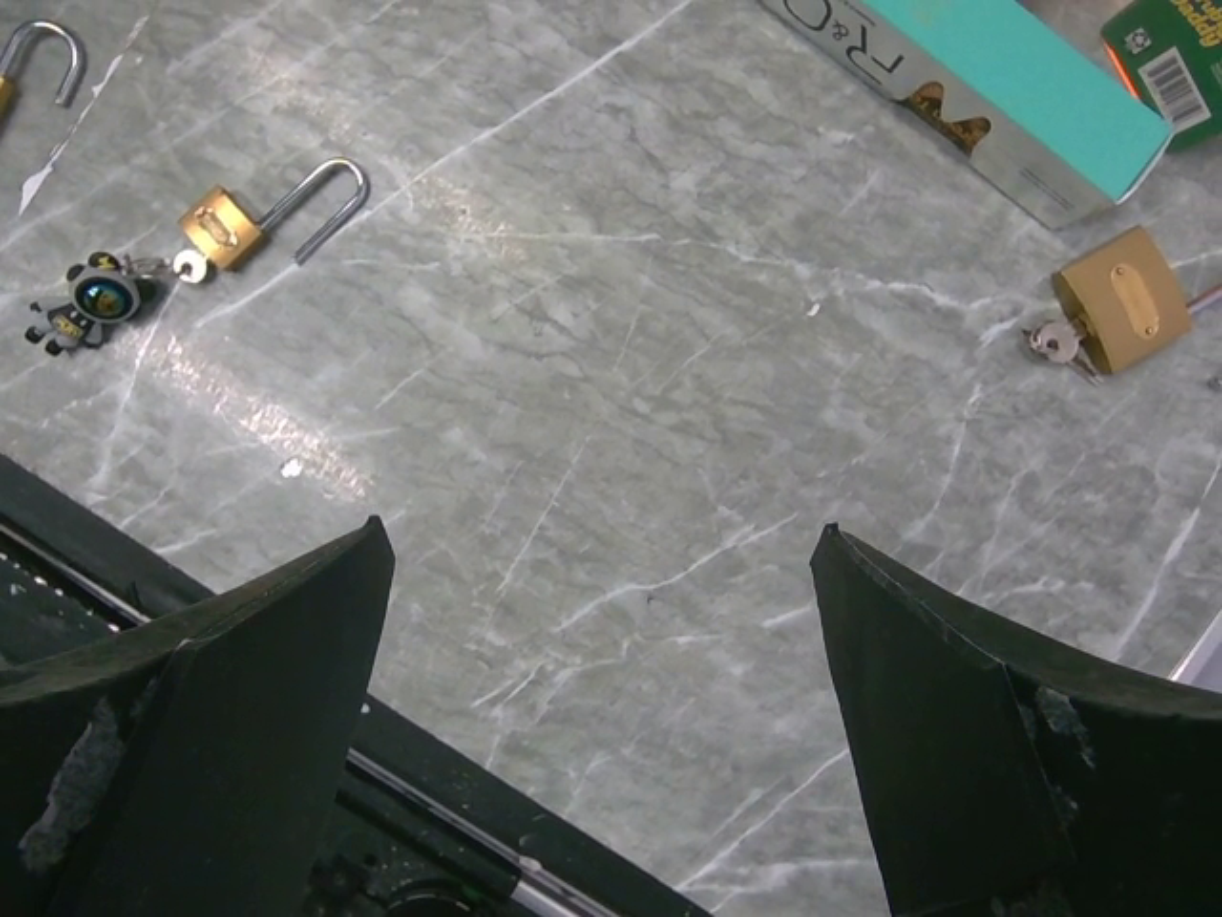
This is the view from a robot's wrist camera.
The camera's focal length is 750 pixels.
Can you tell how far the teal box located at (1041, 119) is from the camera?
31.5 cm
Is the padlock located at (1121, 297)'s width bigger than 8 cm? (Y/N)
N
How far off is the padlock located at (1121, 297) from whoever took this picture?
35.3 cm
Find the distance between the padlock located at (1121, 297) and the teal box located at (1041, 119).
9.8 cm
